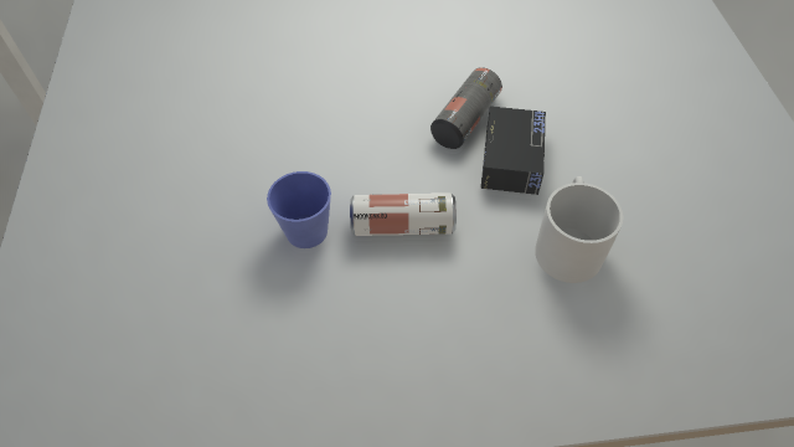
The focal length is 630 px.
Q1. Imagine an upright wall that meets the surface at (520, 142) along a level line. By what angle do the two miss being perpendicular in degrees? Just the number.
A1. 0

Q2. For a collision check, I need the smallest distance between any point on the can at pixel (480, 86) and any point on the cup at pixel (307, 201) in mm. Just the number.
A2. 195

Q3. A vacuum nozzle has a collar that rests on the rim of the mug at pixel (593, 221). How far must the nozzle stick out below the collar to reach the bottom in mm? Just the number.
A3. 88

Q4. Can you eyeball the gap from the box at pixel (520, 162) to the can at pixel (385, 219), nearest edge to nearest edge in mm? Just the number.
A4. 57

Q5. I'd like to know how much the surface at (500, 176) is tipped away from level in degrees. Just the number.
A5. 90

